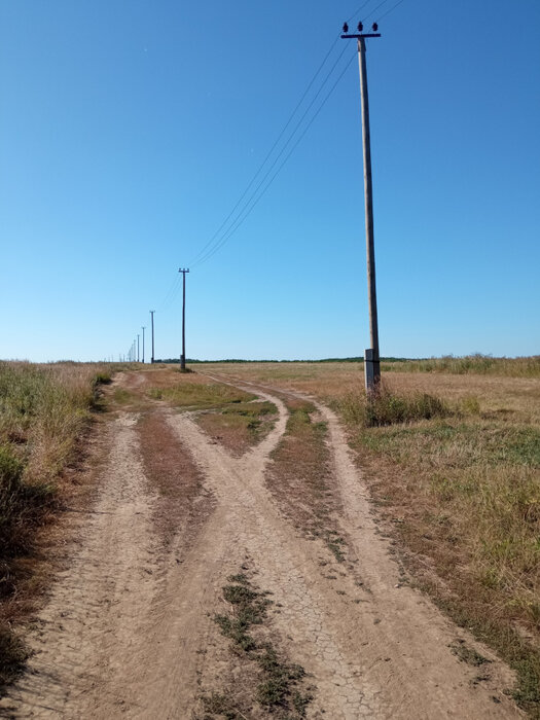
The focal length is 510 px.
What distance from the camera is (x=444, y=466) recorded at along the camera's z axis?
28.6ft

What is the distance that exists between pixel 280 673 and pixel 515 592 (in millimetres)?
2199

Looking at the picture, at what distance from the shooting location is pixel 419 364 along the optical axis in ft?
170

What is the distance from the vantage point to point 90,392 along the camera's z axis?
21391mm

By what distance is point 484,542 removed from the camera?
5434 millimetres

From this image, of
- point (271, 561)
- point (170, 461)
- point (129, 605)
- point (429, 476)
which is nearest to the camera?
point (129, 605)

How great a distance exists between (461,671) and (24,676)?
292cm

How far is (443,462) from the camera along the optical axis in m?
8.92

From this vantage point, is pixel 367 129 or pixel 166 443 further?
pixel 367 129

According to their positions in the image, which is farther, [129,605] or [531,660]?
[129,605]

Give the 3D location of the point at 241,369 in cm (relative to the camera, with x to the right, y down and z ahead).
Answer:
(-380, 129, 6725)

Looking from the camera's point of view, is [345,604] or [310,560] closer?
[345,604]

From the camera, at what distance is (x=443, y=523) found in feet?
21.2

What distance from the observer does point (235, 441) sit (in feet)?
41.0

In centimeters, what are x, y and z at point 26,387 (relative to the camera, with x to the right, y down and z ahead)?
(-884, 99, 1847)

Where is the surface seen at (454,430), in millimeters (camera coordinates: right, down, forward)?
(4357, 1668, 12055)

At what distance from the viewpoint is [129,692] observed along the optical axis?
322 cm

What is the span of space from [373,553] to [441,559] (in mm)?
712

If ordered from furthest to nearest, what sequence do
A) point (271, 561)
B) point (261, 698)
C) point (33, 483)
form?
point (33, 483) → point (271, 561) → point (261, 698)

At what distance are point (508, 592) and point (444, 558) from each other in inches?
38.9

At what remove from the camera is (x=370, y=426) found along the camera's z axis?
13.8 metres

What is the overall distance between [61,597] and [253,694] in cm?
212

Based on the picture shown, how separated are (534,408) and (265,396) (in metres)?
12.1
